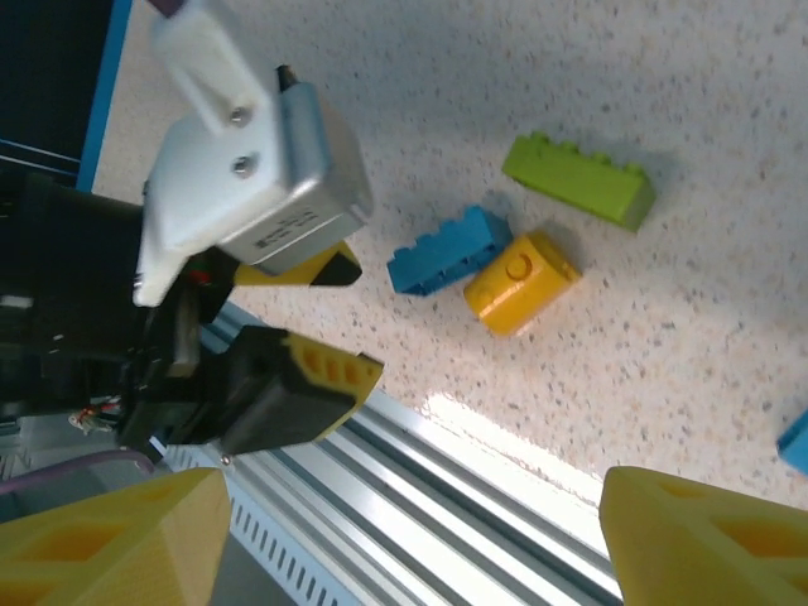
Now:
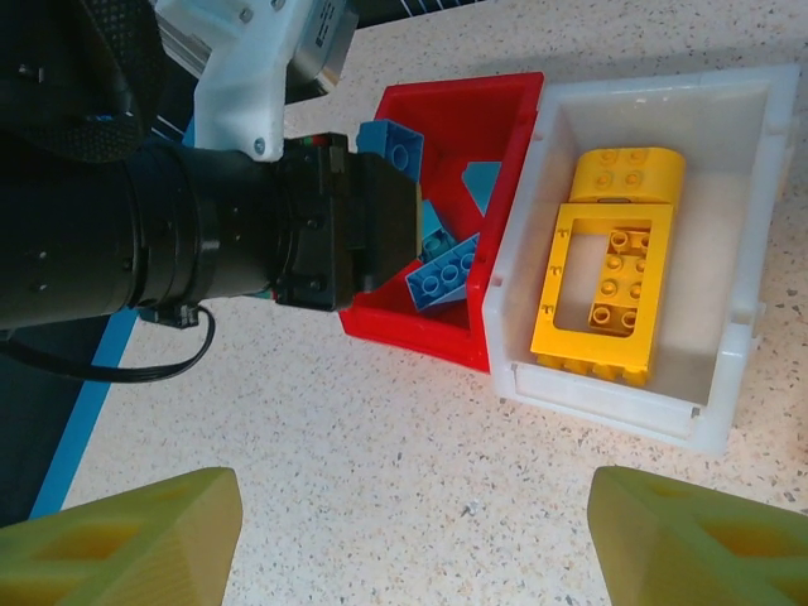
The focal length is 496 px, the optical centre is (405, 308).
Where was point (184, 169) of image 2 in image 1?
moved
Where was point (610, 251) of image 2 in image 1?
out of view
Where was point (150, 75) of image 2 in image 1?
moved
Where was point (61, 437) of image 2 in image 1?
[100, 67]
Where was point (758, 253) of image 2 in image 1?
out of view
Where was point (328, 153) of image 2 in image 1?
moved
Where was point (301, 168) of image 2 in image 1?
moved
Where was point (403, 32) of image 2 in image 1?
out of view
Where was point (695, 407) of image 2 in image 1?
out of view
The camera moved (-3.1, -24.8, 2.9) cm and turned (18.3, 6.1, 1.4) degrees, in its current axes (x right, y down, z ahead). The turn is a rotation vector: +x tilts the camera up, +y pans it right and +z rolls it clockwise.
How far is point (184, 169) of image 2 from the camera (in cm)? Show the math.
In image 1: it moved, so can't triangulate
Depth ≈ 16.0 cm
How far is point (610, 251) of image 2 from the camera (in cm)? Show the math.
In image 1: out of view, so can't triangulate
Depth ≈ 29.9 cm
